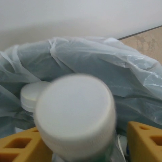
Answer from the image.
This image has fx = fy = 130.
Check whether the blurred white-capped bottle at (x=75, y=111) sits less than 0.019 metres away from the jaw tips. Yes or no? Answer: No
